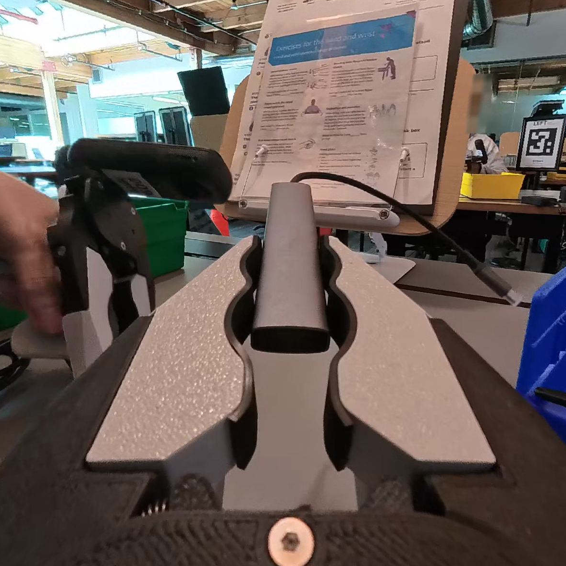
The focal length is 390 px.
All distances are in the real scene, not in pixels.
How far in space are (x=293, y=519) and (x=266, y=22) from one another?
0.70 m

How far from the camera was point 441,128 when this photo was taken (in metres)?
0.46

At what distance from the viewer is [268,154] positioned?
0.54 meters

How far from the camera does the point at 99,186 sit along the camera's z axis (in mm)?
261

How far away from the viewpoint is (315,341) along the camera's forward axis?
0.339 feet

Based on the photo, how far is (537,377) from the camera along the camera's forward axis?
0.677ft

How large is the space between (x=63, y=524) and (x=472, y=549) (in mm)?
56

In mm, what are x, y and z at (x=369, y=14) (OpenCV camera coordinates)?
(120, -373, 524)

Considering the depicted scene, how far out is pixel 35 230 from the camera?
24.8 cm

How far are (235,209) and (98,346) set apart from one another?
1.161 ft

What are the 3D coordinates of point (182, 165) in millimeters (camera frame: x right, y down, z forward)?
(-66, -78, 252)

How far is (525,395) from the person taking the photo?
0.19m

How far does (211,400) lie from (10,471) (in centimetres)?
3.2

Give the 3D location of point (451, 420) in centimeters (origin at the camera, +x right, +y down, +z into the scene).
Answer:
(3.0, 2.4, 7.0)

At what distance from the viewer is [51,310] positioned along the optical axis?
23.7 centimetres

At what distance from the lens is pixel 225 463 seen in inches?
2.98
